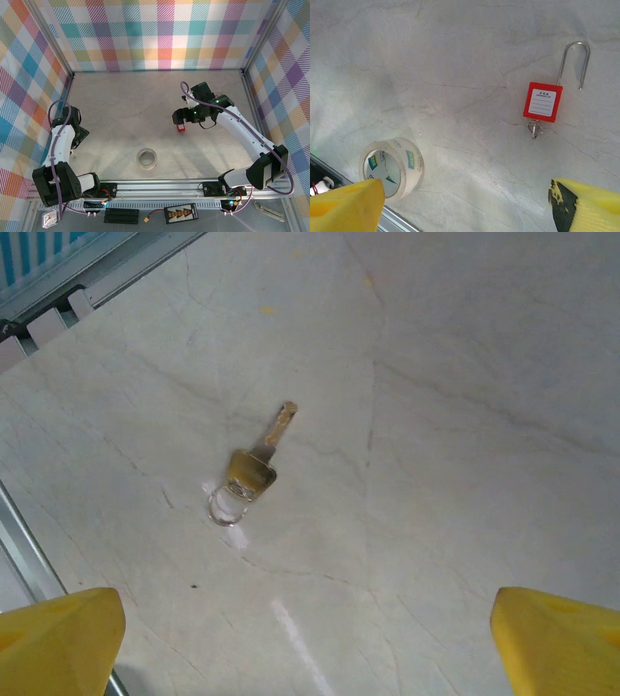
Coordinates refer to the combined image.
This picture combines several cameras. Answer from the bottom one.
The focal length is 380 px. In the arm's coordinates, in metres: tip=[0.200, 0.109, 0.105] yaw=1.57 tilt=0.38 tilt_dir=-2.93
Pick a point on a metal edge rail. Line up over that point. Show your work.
Metal edge rail: pixel (19, 543)
Going straight down, the gripper lands at: (322, 521)
Offset right in the image ≈ -0.166 m
Offset up in the image ≈ -0.016 m
Image right, in the arm's axes = (cos(yaw), sin(yaw)) = (cos(1.57), sin(1.57)) = (0.001, 1.000)
Image up, in the arm's axes = (-sin(yaw), cos(yaw)) = (-1.000, 0.001)
Move = offset right * image right + offset up * image up = -0.166 * (0.001, 1.000) + (-0.016) * (-1.000, 0.001) = (0.016, -0.166) m
Goal = tip + move = (0.200, 0.109) + (0.016, -0.166) = (0.216, -0.057) m
Length of the move = sqrt(0.016^2 + (-0.166)^2) = 0.167 m
Already lined up (within 0.02 m)? 0.167 >= 0.02, so no
